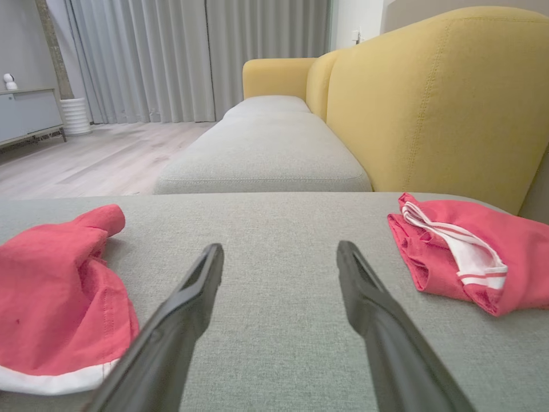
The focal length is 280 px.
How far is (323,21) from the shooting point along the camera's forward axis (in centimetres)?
346.3

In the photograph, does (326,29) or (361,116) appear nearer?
(361,116)

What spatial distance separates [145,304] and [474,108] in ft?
2.124

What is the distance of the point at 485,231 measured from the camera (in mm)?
299

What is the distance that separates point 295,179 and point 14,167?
8.020 ft

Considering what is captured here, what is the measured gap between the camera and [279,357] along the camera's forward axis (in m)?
0.197

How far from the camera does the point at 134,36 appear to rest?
3.466 meters

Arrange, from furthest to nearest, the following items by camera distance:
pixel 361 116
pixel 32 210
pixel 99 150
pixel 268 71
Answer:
1. pixel 268 71
2. pixel 99 150
3. pixel 361 116
4. pixel 32 210

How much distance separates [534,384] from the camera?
17.7cm

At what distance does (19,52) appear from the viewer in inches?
106.40

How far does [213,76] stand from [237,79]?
12.00 inches

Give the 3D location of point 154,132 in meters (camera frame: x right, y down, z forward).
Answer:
(-1.348, -0.818, 3.214)

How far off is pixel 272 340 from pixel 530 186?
0.735 meters

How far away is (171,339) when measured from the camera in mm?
67

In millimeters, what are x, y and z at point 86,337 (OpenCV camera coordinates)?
(-136, 94, 193)

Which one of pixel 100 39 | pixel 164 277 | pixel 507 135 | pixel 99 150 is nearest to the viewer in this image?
pixel 164 277

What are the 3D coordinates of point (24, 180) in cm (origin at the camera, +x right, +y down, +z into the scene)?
(-161.8, -16.6, 179.9)

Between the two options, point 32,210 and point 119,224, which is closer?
point 119,224

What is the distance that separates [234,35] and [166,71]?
955 mm

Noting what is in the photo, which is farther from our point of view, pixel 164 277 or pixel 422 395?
pixel 164 277

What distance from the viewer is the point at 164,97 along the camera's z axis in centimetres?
377.7

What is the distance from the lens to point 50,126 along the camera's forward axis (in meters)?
2.683

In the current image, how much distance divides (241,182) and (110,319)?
50.7cm
